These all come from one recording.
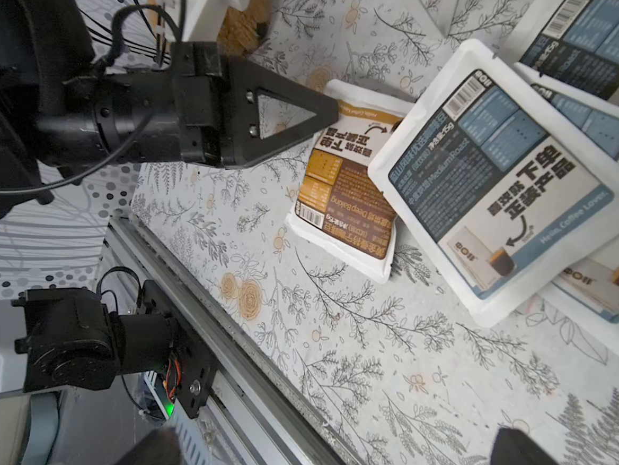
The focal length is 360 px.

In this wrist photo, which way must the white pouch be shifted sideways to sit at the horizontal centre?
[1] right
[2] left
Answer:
[2] left
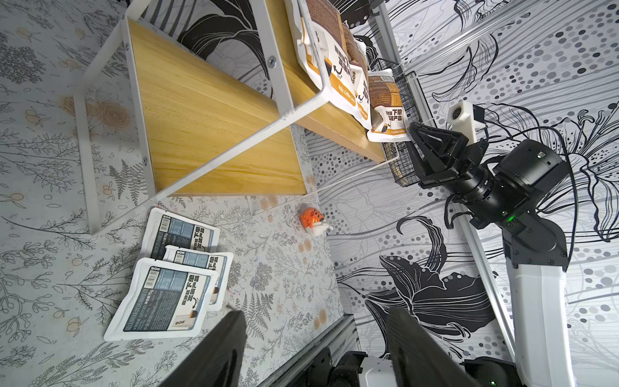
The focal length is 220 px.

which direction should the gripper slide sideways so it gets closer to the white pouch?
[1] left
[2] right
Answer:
[1] left
